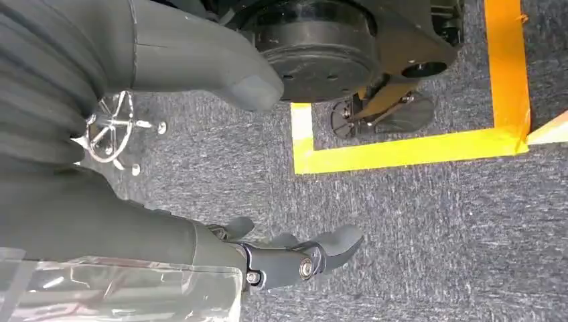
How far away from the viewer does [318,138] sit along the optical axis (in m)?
0.793

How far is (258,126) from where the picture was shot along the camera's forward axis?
894mm

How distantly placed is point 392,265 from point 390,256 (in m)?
0.020

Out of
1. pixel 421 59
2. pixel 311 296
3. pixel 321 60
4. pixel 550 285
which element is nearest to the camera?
pixel 321 60

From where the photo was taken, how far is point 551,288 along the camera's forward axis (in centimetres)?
55.7

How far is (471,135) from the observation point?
631 mm

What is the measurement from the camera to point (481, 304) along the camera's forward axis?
23.63 inches

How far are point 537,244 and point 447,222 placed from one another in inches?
6.32

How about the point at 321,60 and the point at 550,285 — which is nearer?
the point at 321,60

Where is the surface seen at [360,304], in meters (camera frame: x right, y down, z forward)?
(0.186, 0.347, 0.710)

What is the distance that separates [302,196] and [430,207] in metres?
0.320

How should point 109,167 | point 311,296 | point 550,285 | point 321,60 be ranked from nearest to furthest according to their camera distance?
point 321,60
point 550,285
point 311,296
point 109,167

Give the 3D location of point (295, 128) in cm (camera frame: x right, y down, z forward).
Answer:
(3.2, -9.9, 82.9)

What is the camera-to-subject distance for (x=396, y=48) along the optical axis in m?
0.276

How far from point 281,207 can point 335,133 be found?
259 millimetres

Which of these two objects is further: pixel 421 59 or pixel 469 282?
pixel 469 282

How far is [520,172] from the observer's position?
23.18 inches

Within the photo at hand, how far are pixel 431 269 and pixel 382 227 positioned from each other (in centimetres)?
13.5

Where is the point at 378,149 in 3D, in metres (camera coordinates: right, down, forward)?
(0.234, -0.035, 0.719)

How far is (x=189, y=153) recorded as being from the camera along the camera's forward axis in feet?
3.326

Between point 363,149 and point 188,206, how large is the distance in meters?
0.617

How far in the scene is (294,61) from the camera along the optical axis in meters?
0.198

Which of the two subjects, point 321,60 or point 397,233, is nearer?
point 321,60
